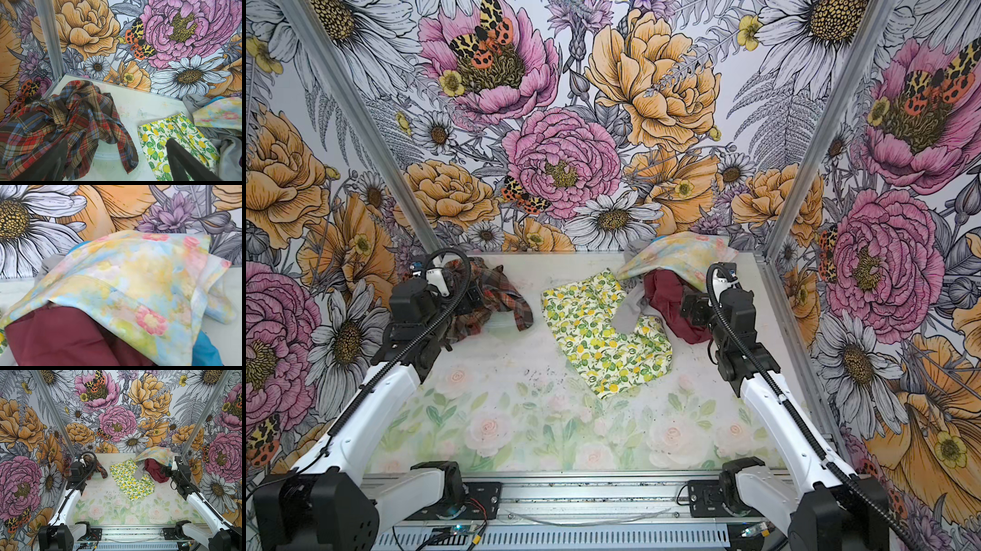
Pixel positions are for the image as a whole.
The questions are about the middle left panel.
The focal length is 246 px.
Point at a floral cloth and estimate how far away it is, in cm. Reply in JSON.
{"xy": [132, 282], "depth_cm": 33.3}
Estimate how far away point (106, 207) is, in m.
0.47
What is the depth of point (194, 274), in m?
0.38
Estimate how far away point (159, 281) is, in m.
0.35
